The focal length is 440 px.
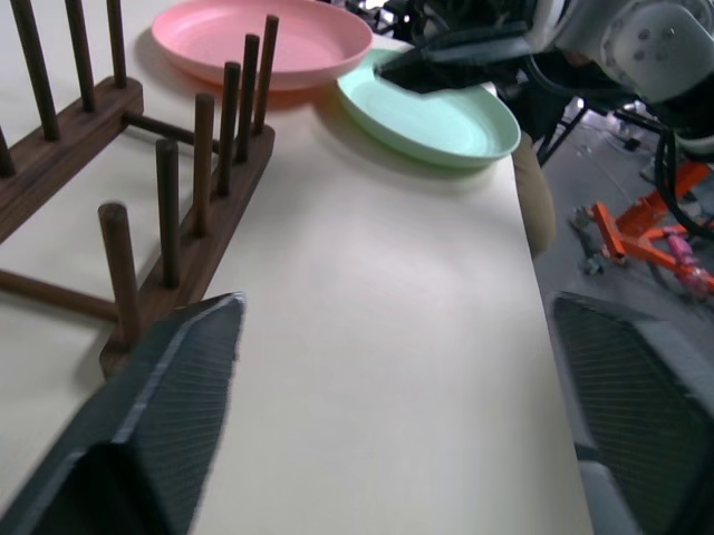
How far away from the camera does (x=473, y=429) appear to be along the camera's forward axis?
0.765ft

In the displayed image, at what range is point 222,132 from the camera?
0.244m

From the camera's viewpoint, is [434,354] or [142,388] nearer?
[142,388]

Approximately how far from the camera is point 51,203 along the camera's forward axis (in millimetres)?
247

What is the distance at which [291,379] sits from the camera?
8.64 inches

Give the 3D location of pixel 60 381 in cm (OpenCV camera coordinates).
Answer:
(-12.7, 4.7, 18.6)

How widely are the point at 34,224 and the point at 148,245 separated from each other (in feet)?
0.195

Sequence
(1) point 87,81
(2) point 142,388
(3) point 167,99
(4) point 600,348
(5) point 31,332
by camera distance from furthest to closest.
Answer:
(3) point 167,99 → (1) point 87,81 → (5) point 31,332 → (4) point 600,348 → (2) point 142,388

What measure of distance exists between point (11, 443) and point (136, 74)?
0.304 metres

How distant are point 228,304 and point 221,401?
2.0cm

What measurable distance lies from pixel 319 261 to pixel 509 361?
0.134m

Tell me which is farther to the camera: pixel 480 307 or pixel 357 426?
pixel 480 307

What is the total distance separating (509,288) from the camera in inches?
12.59

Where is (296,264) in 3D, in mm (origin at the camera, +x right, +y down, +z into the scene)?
(-38, -5, 271)

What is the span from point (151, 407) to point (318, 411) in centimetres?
16.0

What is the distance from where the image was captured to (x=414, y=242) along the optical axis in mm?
321

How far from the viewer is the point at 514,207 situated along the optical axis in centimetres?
39.6

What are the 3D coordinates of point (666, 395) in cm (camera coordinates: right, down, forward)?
(4.6, 1.8, 6.5)

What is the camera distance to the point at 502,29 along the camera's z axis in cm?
23.5

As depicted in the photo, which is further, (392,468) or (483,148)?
(483,148)

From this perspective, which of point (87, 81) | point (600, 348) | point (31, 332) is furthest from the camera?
point (87, 81)

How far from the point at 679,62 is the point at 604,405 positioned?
0.898ft

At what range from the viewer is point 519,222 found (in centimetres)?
38.2
